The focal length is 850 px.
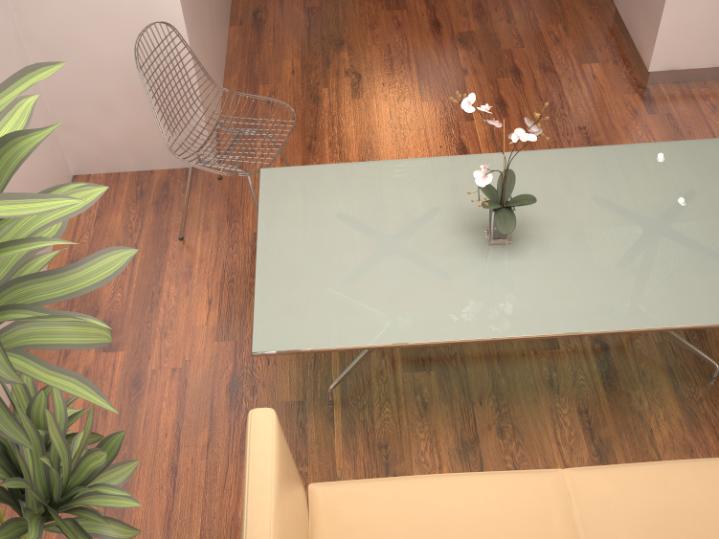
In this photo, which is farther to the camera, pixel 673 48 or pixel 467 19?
pixel 467 19

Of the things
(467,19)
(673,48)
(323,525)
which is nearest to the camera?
(323,525)

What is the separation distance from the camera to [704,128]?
169 inches

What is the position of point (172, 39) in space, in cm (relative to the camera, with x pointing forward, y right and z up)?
(357, -77, 95)

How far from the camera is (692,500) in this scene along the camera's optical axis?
2368 millimetres

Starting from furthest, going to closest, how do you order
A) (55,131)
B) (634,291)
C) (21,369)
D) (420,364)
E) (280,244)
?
(55,131), (420,364), (280,244), (634,291), (21,369)

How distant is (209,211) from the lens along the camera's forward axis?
13.2 ft

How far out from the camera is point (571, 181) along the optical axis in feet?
10.4

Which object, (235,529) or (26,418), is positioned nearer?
(26,418)

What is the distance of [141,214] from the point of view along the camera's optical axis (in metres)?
4.02

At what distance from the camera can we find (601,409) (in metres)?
3.12

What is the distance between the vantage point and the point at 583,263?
2.87m

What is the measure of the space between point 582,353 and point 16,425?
2441mm

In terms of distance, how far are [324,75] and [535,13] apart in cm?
136

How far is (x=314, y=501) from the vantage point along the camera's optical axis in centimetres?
244

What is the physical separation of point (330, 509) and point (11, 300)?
1242 mm

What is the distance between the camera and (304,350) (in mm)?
2652

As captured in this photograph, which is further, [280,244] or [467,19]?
[467,19]

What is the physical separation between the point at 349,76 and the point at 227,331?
6.32 ft

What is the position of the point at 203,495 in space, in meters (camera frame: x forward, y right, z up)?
(2.92, -0.55, -0.80)

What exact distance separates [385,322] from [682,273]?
3.27 ft

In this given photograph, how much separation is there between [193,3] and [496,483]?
2692 mm

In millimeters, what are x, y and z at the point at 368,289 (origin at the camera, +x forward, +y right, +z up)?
(2825, 28, -68)
